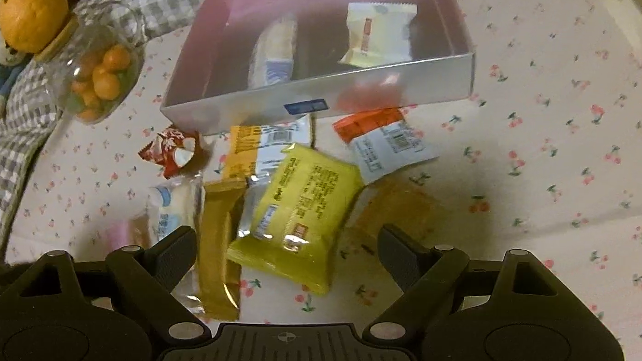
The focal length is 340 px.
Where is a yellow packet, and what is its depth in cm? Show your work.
Pixel: (300, 217)
Edge pixels: (276, 275), (323, 153)
Apparent size = √((323 − 276)² + (275 − 153)²) = 131 px
Real size ≈ 8.4 cm
Distance from the camera = focal length × real size ÷ apparent size = 340 × 8.4 ÷ 131 = 21.8 cm
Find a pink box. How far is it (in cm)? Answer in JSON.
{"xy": [448, 81], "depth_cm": 21.7}
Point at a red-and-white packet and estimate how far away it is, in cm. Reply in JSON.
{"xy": [383, 141], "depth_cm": 21.9}
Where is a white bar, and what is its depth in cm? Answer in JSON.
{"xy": [272, 51], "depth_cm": 29.5}
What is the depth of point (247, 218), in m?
0.231
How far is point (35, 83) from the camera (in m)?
0.468
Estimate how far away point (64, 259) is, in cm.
7.5
